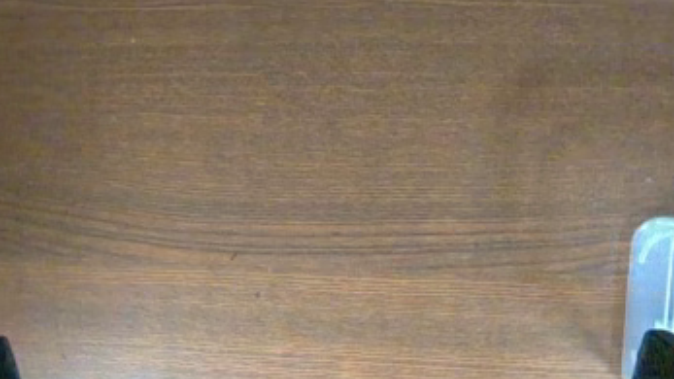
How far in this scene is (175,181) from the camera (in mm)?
427

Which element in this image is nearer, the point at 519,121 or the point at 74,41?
the point at 519,121

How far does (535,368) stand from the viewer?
0.409 metres

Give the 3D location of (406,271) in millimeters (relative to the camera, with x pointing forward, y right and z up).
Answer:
(414, 45, -52)

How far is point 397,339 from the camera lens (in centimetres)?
41.6

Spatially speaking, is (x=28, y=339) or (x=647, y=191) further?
(x=28, y=339)

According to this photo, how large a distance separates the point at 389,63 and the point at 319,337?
0.185m

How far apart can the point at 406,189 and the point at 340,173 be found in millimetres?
44

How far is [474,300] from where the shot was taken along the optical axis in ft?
1.346

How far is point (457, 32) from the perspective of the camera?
404mm

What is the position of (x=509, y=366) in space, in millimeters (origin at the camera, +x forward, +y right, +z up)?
(410, 110, -112)

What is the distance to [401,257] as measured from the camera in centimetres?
41.4

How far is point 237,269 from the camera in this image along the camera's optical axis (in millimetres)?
425

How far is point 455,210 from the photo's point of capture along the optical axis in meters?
0.409

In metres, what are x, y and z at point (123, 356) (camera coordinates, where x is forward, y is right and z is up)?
(0.435, -0.145, -0.113)

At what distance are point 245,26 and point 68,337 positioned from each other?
24.5 centimetres

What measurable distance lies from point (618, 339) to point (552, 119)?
0.144 m

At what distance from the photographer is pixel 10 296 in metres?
0.441

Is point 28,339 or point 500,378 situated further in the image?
point 28,339

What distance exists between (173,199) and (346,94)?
13.6 centimetres

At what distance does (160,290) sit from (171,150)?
0.095 meters
